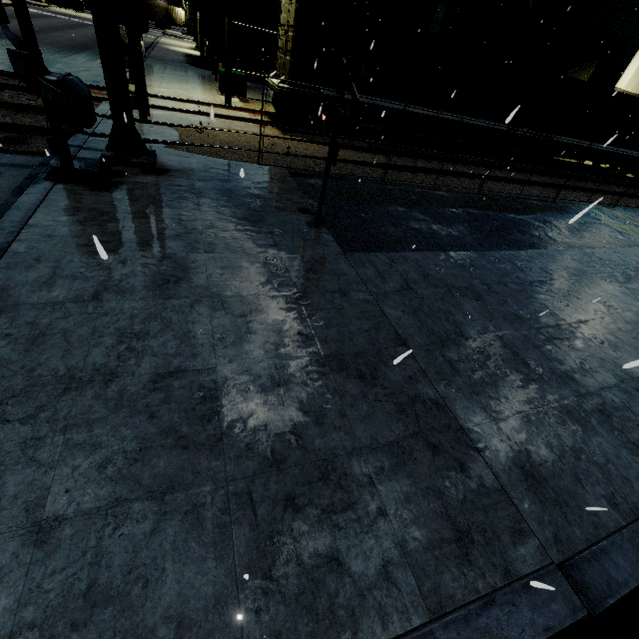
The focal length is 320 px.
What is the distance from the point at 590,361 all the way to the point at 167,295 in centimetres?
631

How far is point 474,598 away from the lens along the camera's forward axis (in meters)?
2.37

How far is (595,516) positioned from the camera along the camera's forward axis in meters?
3.03

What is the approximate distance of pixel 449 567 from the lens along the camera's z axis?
2.49m

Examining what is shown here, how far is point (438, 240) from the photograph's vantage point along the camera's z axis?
8461mm

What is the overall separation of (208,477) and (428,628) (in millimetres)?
1905

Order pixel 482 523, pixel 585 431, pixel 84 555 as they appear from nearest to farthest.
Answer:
pixel 84 555, pixel 482 523, pixel 585 431

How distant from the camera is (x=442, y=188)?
1145cm

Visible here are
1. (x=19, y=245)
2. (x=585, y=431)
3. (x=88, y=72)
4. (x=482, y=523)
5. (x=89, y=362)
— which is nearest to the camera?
(x=482, y=523)

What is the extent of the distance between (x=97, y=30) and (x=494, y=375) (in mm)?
9228

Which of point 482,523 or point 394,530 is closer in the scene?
point 394,530

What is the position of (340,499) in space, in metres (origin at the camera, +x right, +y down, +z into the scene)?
(0.18, 1.53, 2.72)

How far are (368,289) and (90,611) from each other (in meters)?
4.61

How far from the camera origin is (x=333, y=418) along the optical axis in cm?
330

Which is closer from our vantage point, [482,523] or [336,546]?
[336,546]

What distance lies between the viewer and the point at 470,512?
9.32ft

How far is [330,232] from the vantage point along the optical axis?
7.71 meters

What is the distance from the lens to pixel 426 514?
9.05 feet

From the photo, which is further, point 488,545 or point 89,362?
point 89,362

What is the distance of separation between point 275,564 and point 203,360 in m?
2.05

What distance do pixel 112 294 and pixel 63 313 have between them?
555mm

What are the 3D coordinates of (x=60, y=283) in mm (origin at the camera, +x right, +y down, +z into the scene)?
(-3275, -461, 4039)

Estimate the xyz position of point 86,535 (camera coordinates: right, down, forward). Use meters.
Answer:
(-1.62, 1.50, 2.22)
